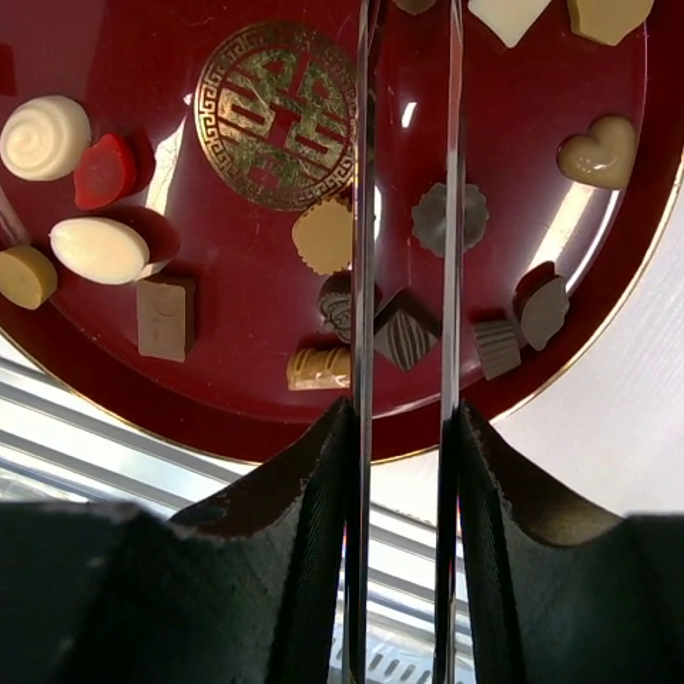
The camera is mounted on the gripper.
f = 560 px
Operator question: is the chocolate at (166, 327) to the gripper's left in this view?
yes
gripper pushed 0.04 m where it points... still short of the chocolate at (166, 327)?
yes
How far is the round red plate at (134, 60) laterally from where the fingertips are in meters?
left 0.105
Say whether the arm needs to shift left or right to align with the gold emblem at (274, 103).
left
